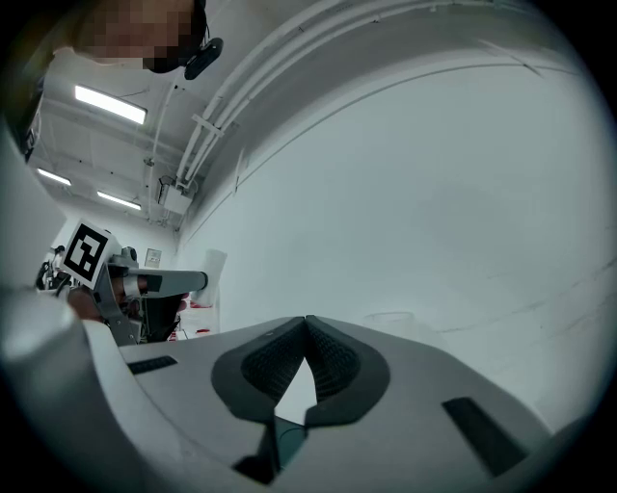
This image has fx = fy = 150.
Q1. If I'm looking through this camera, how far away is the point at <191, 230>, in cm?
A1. about 247.3 centimetres

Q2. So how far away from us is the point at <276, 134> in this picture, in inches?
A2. about 46.6 inches

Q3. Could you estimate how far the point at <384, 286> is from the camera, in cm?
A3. about 37.9 centimetres

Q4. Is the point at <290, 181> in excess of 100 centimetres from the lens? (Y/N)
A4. N

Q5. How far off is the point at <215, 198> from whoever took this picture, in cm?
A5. about 177.1 centimetres

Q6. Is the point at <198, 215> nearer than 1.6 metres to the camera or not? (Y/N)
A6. N

